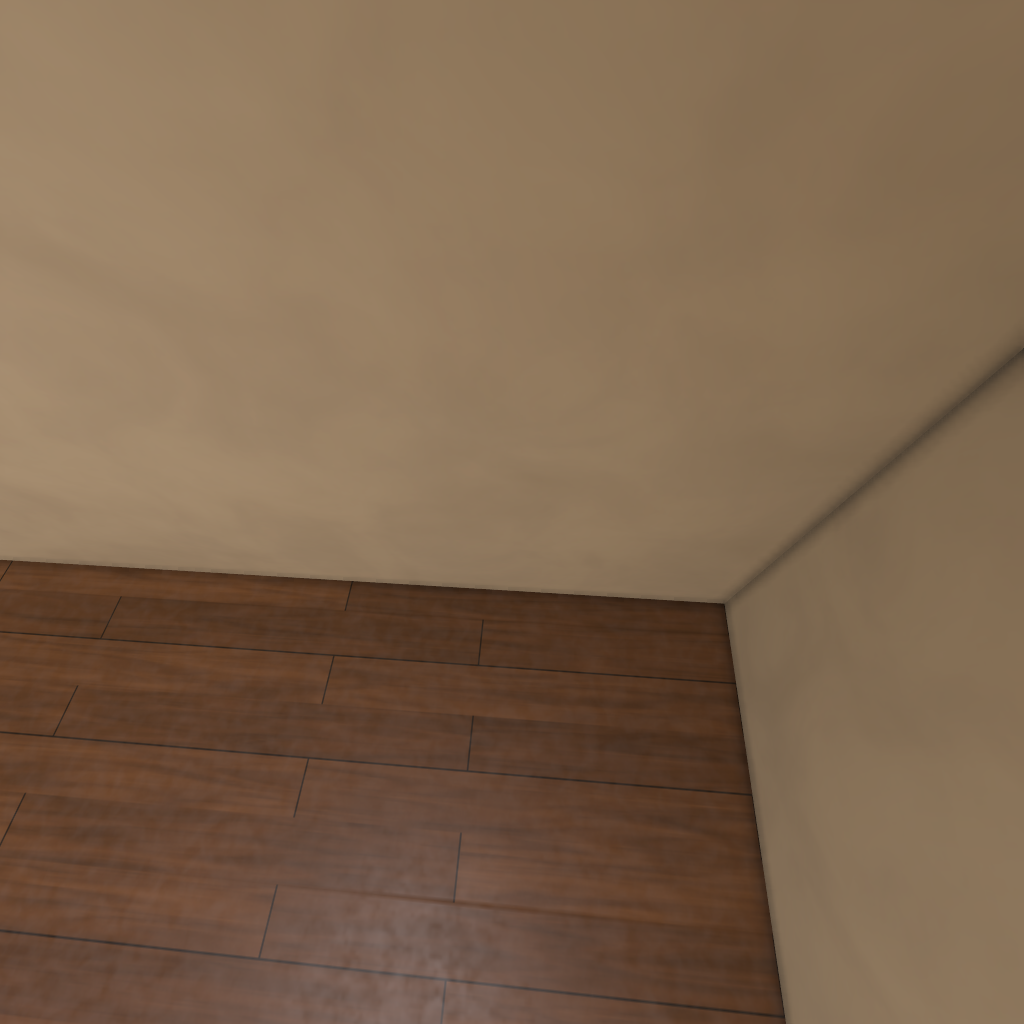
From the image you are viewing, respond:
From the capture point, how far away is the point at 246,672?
1.431 m

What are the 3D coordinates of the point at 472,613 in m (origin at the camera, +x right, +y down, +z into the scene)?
(-0.125, 0.321, 1.499)

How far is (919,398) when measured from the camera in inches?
26.75

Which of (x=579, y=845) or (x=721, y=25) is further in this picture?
(x=579, y=845)

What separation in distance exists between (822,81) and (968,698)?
2.472 ft

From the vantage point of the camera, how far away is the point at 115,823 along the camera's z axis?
125.2 centimetres

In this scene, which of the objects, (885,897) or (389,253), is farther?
(885,897)

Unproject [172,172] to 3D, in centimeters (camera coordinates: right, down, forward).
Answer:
(-34.7, -34.7, 48.4)

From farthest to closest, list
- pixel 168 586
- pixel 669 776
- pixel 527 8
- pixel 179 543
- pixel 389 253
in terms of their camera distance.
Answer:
pixel 168 586 → pixel 179 543 → pixel 669 776 → pixel 389 253 → pixel 527 8

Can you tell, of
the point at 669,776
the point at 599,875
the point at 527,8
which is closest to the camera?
the point at 527,8

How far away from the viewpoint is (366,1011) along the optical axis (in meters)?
1.065

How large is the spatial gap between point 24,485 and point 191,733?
77.1 cm

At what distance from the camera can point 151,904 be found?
3.831 feet

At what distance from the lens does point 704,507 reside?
988 millimetres

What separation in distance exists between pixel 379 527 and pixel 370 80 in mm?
907

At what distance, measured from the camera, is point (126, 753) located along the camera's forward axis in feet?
4.371

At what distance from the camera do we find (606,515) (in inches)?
41.28

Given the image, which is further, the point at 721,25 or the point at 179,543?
the point at 179,543

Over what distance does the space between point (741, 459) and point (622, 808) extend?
963mm

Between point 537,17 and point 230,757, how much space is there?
1.642m

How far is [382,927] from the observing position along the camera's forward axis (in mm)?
1134

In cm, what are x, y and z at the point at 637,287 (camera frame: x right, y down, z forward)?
(14.8, -26.5, 55.9)

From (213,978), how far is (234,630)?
0.832 m
